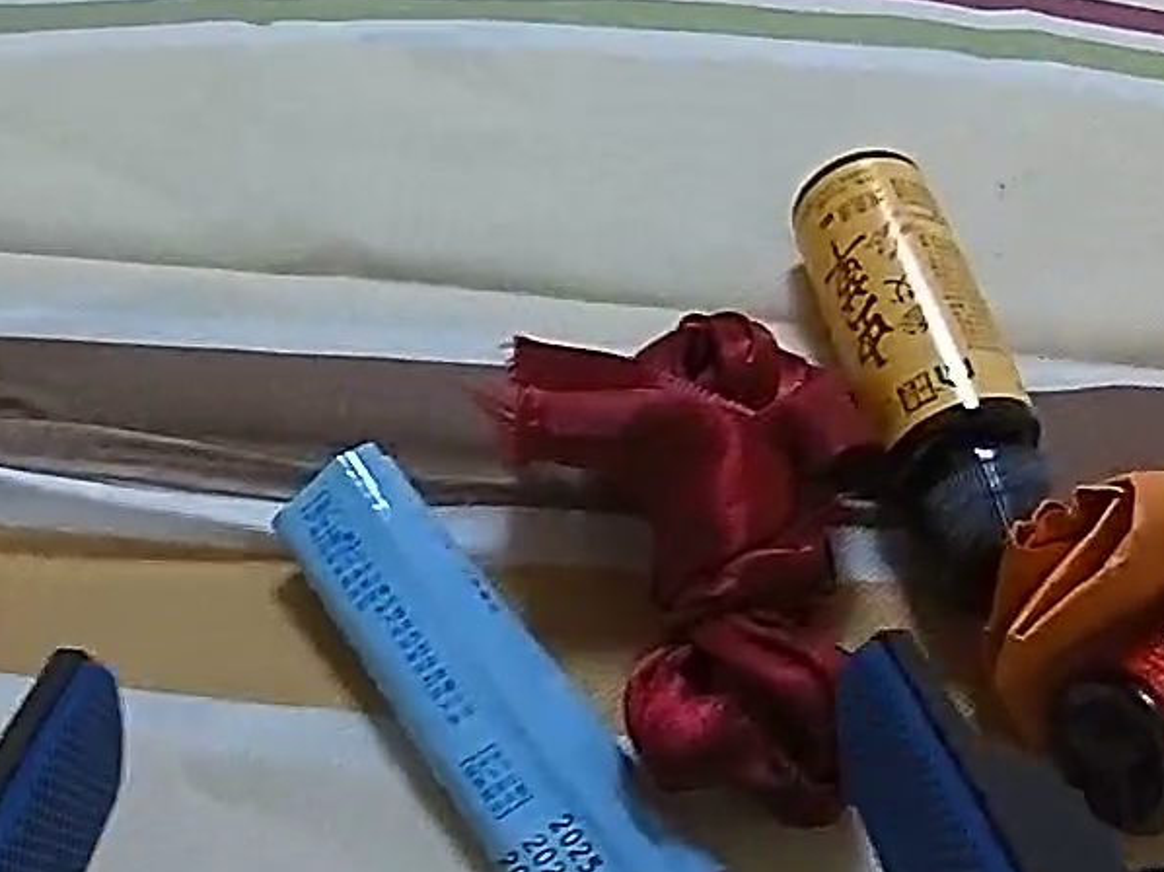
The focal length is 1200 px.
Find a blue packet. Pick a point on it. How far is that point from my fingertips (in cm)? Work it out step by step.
Where the fingertips would meet: pixel (475, 673), depth ≈ 13.1 cm
Blue packet: pixel (530, 758), depth ≈ 13.5 cm
Forward = object depth − fingertip depth = 13.5 − 13.1 = 0.4 cm
Right of the fingertips ≈ 0.6 cm
Down from the fingertips ≈ 1.2 cm
Distance = √(forward² + right² + down²) = √(0.4² + 0.6² + 1.2²) = 1.4 cm
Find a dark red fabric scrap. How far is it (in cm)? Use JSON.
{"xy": [725, 544], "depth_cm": 13.7}
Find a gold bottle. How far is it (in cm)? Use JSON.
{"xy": [909, 310], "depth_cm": 16.1}
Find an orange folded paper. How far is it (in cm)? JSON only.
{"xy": [1133, 544], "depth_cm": 11.9}
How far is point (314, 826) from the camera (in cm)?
13.6
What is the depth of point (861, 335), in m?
0.166
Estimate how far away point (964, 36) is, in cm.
23.9
